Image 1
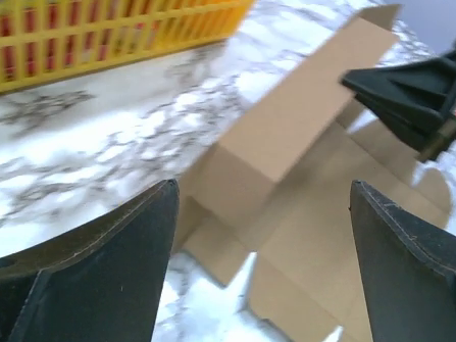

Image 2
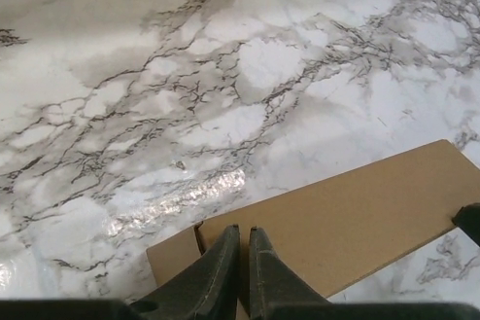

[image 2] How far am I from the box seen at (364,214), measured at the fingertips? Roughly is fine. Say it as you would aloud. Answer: Sixty-four millimetres.
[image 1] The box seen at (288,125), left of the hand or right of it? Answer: Right.
